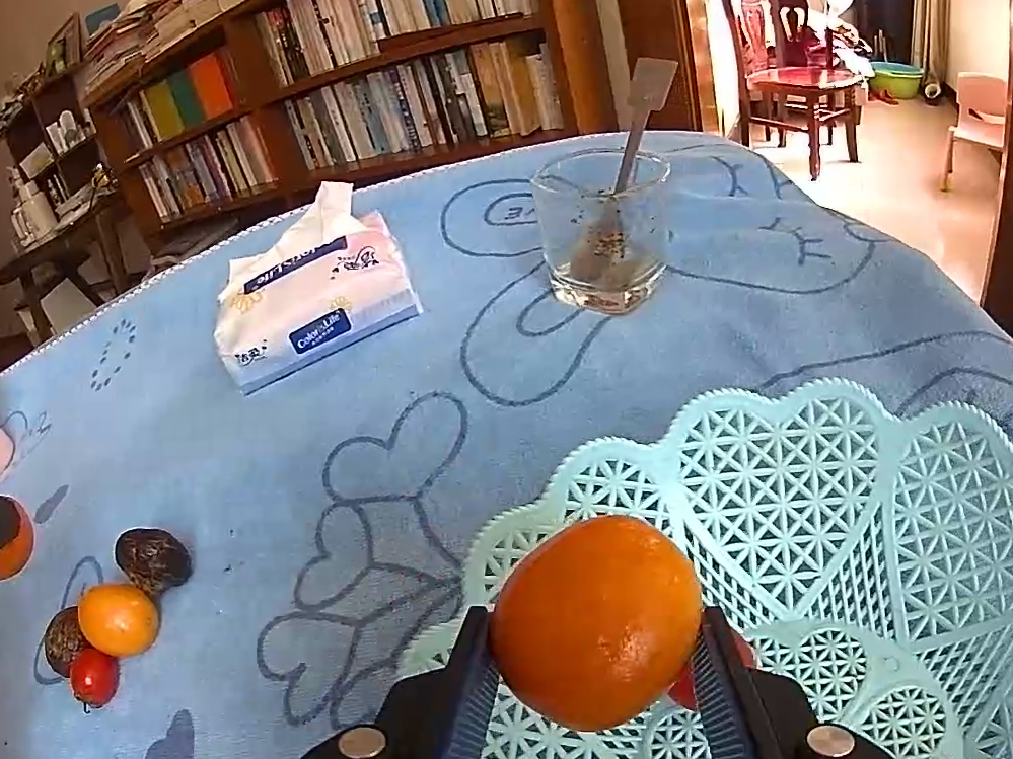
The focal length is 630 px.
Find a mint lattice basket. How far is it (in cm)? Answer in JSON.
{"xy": [921, 572], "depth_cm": 18.0}
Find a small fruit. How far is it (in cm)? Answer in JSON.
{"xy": [116, 612], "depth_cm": 21.7}
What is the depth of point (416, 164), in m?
1.253
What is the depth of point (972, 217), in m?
1.946
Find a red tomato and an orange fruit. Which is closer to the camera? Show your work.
Red tomato: pixel (92, 672), depth ~ 20.8 cm
Orange fruit: pixel (594, 621), depth ~ 10.7 cm
Compare the depths: 10.7 < 20.8
Closer to the camera: orange fruit
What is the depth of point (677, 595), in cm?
11.0
